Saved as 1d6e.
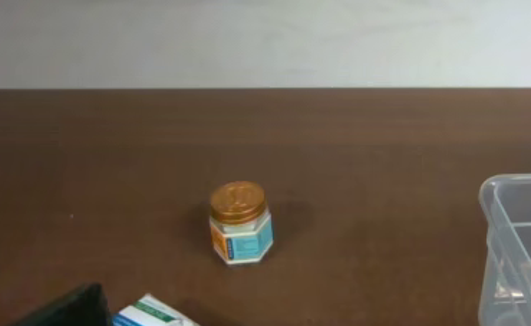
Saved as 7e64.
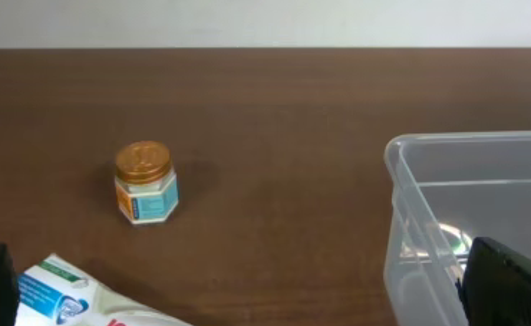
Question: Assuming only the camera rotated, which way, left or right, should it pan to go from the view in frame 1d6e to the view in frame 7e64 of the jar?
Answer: Right.

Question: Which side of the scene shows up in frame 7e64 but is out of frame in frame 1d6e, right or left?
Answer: Right.

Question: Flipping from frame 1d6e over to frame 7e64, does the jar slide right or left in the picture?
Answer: Left.

